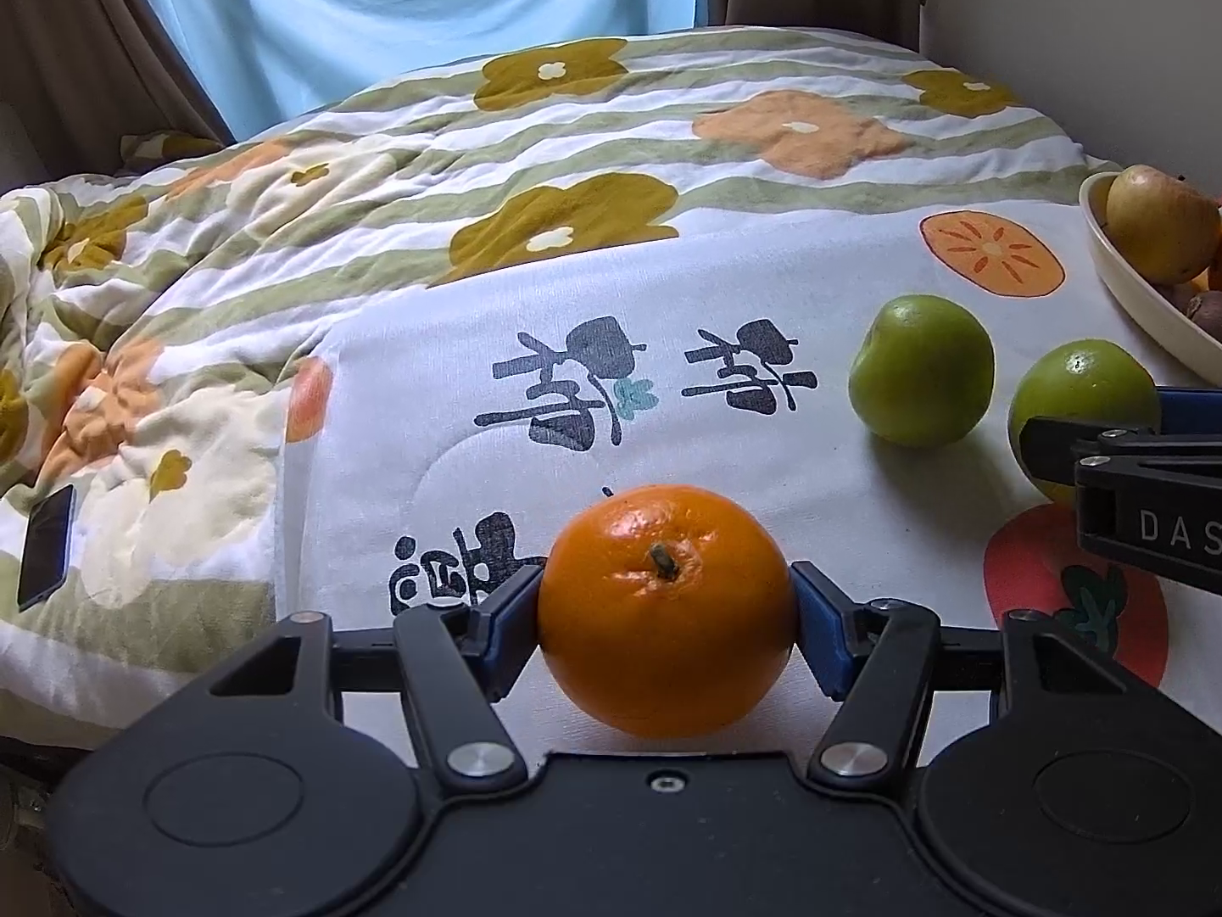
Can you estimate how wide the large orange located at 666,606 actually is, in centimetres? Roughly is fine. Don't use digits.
Five centimetres
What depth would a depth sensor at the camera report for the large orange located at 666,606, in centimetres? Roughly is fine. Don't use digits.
Twelve centimetres
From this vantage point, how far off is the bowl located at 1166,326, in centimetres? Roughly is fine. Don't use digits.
Twenty-three centimetres
